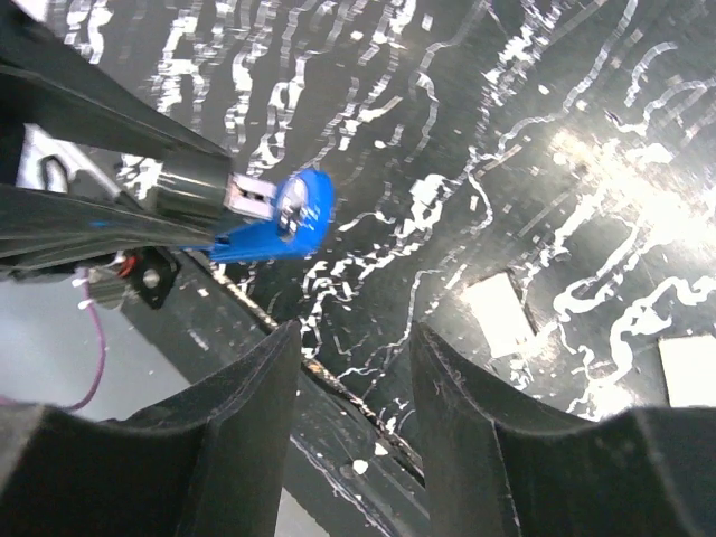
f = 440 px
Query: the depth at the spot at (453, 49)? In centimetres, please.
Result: 32.3 centimetres.
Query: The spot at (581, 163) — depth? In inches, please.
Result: 11.6 inches.
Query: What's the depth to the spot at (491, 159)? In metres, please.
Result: 0.321 metres.
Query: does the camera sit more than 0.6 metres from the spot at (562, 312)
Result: No.
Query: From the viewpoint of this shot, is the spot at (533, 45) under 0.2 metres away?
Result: No.
